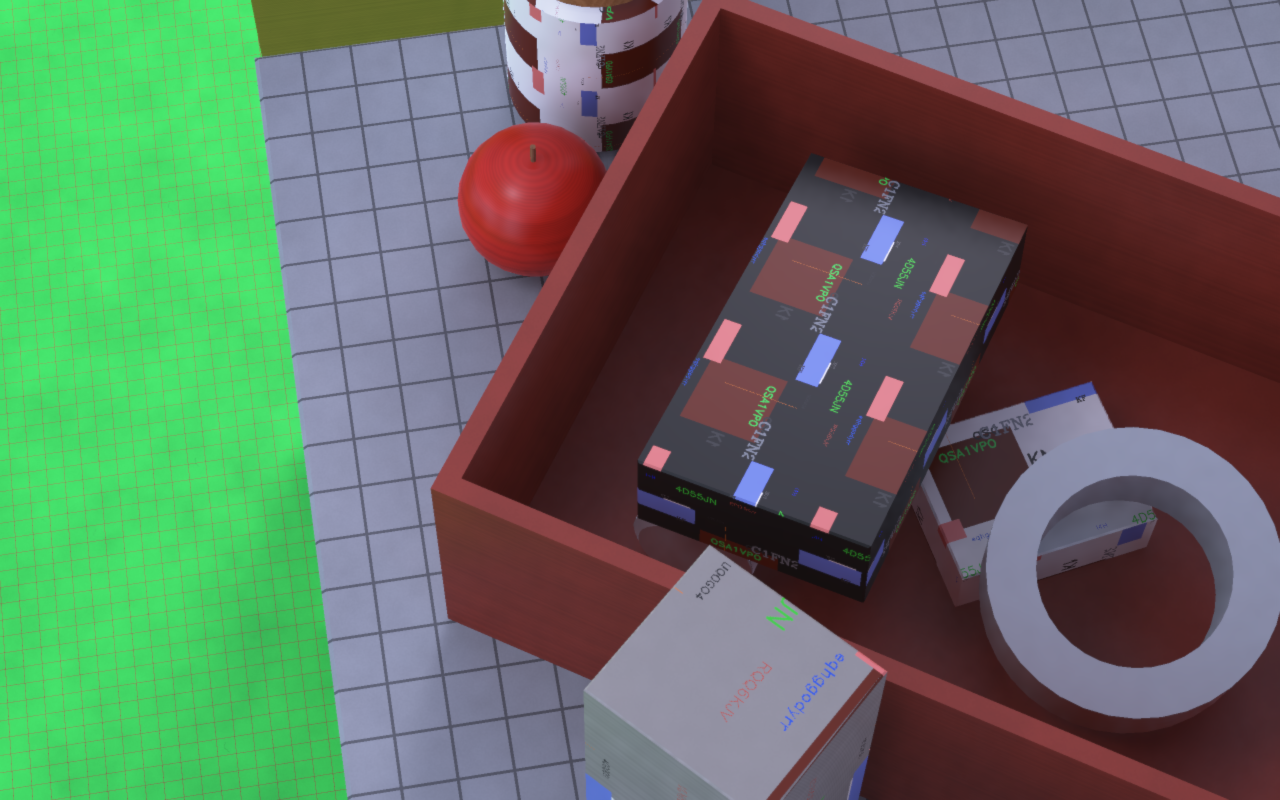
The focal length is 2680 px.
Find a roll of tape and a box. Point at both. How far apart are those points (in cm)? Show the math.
Roll of tape: pixel (1169, 489), depth: about 105.7 cm
Box: pixel (831, 376), depth: about 104.9 cm
Difference across the image: about 14.1 cm
Depth difference = 105.7 - 104.9 = 0.8 cm
Distance = sqrt(difference across the image^2 + depth difference^2) = sqrt(14.1^2 + 0.8^2) = 14.1 cm
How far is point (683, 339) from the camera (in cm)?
117.6
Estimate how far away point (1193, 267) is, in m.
1.124
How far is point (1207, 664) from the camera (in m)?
1.030
